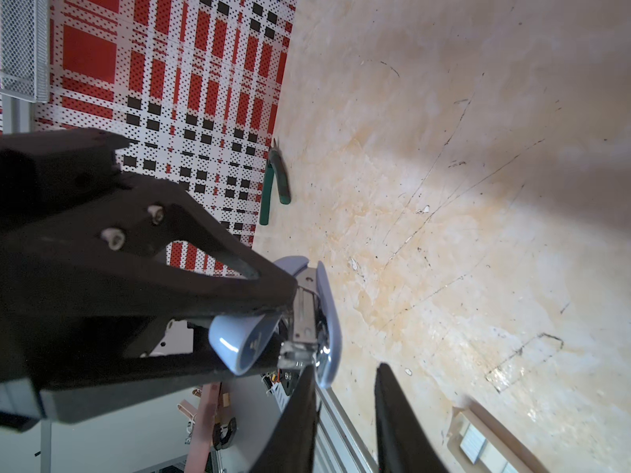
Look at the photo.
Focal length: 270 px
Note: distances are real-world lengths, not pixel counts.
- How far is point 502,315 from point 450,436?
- Best guess: 9.3 cm.
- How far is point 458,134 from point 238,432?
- Best guess: 75.5 cm.
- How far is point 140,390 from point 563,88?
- Best guess: 26.6 cm.
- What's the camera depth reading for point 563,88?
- About 15.1 cm from the camera.
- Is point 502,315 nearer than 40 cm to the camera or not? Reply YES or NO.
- YES
